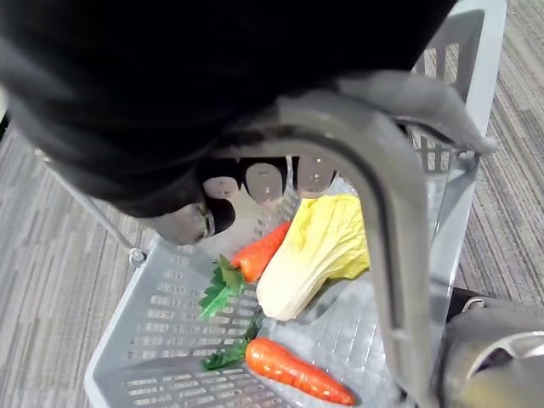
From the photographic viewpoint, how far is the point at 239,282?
0.994ft

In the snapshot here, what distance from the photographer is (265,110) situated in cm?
6.1

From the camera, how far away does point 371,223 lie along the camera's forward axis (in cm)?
6.5

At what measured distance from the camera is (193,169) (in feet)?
0.242

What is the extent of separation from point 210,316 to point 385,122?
0.285 metres

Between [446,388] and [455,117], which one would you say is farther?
[446,388]

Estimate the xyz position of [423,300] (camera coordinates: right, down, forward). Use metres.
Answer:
(0.047, 0.026, 0.077)

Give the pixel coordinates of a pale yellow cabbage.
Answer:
(328, 246)

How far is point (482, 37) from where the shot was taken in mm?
165

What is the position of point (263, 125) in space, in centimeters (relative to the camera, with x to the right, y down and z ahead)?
(0.0, -2.1, 6.2)

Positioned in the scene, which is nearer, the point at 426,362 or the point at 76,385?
the point at 426,362

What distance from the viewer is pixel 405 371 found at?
93mm

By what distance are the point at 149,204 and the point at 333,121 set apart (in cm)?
5.3

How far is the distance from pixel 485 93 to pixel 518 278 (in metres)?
0.418

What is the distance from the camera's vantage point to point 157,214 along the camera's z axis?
7.9cm

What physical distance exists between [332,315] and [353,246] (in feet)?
0.278

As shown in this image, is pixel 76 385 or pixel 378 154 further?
pixel 76 385

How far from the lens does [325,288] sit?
310mm
